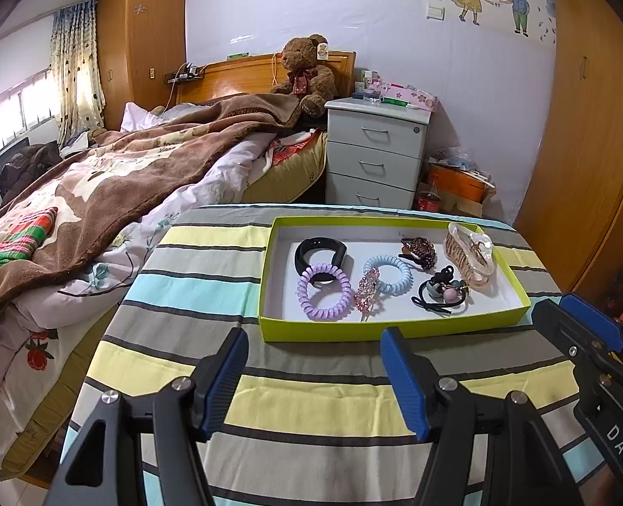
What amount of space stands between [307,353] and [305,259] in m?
0.118

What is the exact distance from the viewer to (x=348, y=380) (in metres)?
0.189

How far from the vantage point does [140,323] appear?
0.718ft

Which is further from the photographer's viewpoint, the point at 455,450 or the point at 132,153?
the point at 132,153

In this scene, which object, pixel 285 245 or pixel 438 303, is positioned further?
pixel 285 245

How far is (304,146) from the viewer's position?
3.196ft

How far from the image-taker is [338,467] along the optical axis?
13.4cm

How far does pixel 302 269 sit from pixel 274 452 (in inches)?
6.87

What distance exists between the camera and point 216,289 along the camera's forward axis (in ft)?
0.854

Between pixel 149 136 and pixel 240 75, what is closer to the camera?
pixel 149 136

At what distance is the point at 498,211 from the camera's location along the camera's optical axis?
1.205 metres

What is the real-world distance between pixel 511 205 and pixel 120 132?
247.0cm

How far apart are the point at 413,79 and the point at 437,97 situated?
15.5 centimetres

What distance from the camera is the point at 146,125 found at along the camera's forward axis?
1276 mm

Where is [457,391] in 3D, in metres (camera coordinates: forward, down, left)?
(0.066, 0.044, -0.047)

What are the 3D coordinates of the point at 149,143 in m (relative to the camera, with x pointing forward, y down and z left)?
(0.981, -0.523, 0.756)

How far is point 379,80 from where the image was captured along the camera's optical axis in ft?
3.602

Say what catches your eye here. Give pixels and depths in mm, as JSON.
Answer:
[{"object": "green tray", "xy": [359, 330], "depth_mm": 200}, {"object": "striped-cloth bench", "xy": [317, 397], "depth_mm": 177}]
